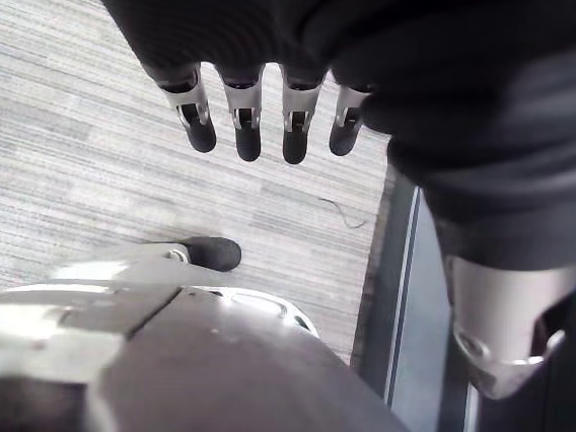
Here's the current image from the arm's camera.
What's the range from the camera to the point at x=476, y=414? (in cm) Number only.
49.6
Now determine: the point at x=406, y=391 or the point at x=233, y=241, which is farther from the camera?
point at x=233, y=241
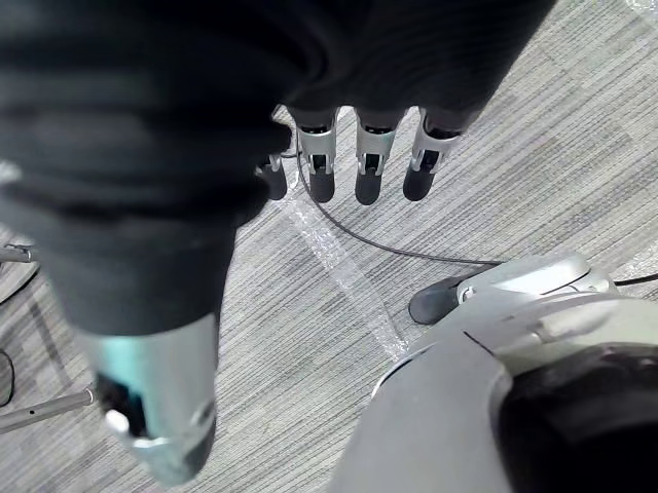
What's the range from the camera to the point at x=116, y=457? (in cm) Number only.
74.3
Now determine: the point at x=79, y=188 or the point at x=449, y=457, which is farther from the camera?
point at x=449, y=457
